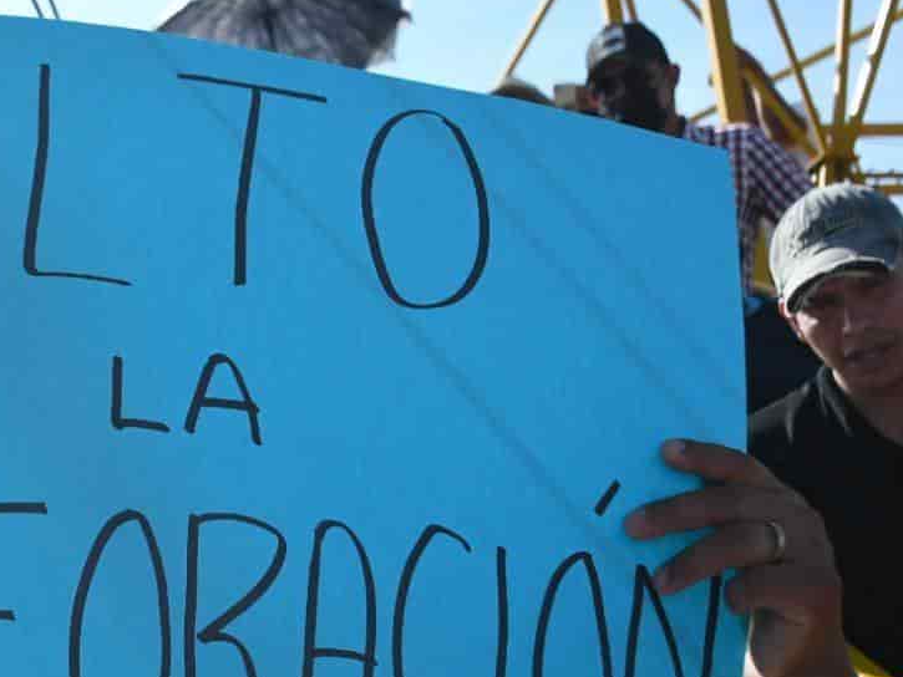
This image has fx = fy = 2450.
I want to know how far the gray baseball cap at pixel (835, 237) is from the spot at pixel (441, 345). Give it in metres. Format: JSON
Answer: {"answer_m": 1.057}
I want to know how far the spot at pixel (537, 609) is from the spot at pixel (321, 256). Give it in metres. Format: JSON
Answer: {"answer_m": 0.438}
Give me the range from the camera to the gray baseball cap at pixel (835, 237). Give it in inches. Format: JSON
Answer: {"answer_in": 134.4}
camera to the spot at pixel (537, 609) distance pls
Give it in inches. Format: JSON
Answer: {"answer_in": 99.8}
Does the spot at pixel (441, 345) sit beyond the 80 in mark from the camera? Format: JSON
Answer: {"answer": true}
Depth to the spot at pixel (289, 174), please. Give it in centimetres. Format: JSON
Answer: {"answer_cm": 261.4}
